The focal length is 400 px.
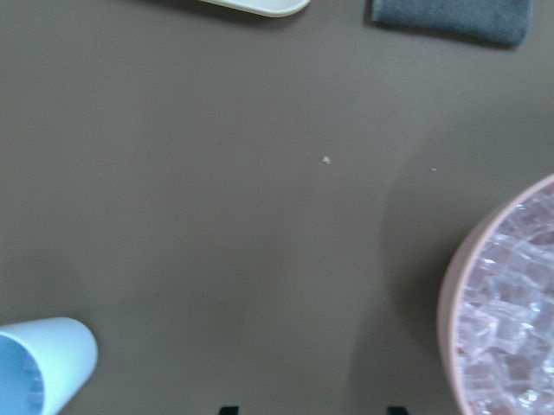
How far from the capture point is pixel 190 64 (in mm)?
323

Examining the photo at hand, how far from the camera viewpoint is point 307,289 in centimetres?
31.2

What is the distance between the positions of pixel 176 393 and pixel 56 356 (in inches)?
3.90

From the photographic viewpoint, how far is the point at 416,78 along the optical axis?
0.317 metres

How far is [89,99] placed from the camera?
12.75 inches

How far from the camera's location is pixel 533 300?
24.7cm

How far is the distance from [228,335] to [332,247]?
0.348ft

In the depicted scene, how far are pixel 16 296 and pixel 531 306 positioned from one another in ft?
1.224

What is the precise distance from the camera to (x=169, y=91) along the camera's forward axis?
0.322 m

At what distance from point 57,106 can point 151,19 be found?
105mm

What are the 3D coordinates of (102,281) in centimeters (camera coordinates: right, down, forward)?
(-13.9, 6.0, 31.7)

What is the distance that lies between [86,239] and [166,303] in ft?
0.272

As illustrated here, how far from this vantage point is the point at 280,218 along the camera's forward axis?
1.035 feet

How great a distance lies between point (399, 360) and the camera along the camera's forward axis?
1.009 ft

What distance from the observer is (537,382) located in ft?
0.816

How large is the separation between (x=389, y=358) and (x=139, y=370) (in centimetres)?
19.4

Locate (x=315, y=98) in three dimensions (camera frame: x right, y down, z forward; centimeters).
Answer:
(3.0, -8.5, 31.8)

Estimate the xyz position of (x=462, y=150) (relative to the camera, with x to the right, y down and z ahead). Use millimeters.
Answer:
(145, -44, 313)
